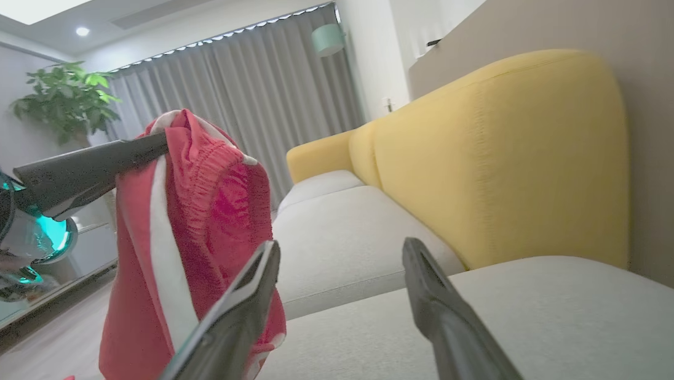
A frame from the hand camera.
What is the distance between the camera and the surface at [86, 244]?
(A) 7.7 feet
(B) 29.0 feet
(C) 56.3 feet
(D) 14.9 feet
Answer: (A) 7.7 feet
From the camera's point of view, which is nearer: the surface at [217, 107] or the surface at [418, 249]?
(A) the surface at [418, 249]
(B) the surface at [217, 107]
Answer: (A) the surface at [418, 249]
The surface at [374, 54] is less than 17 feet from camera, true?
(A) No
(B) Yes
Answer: (B) Yes
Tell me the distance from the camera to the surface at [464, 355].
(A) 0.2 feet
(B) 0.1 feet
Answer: (A) 0.2 feet
